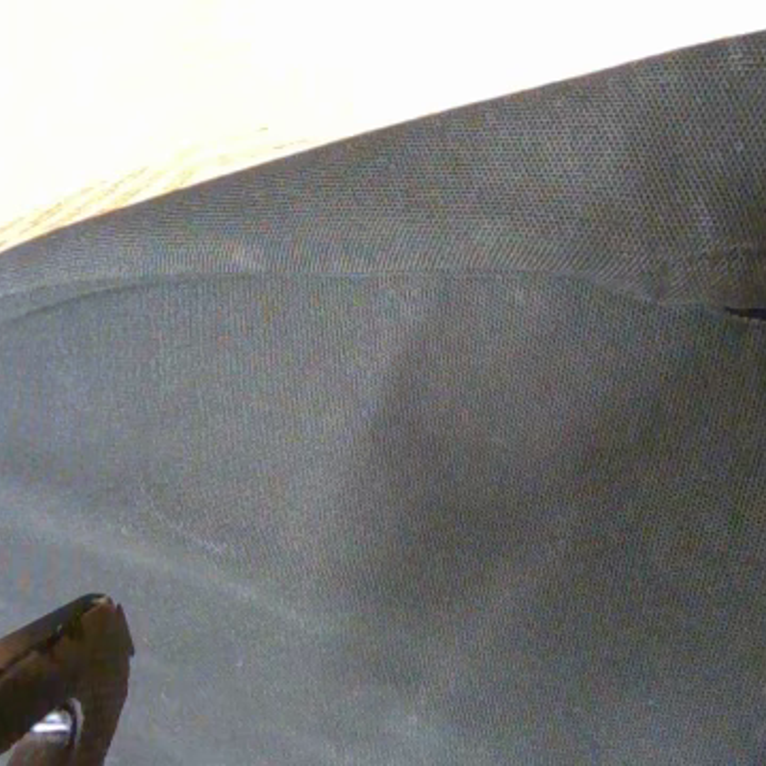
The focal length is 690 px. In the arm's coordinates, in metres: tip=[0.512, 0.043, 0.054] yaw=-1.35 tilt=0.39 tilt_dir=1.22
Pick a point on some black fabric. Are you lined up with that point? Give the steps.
Black fabric: pixel (622, 358)
Spot straight below the gripper: (539, 485)
Offset right in the image ≈ 0.016 m
Offset up in the image ≈ 0.028 m
Image right, in the arm's axes = (cos(yaw), sin(yaw)) = (cos(-1.35), sin(-1.35)) = (0.219, -0.976)
Image up, in the arm's axes = (-sin(yaw), cos(yaw)) = (0.976, 0.219)
Move = offset right × image right + offset up × image up = 0.016 × (0.219, -0.976) + 0.028 × (0.976, 0.219) = (0.031, -0.009) m
New position = tip + move = (0.512, 0.043) + (0.031, -0.009) = (0.543, 0.034) m
Length of the move = √(0.031² + (-0.009)²) = 0.032 m
Lined up (within 0.02 m)? 0.032 ≥ 0.02, so no
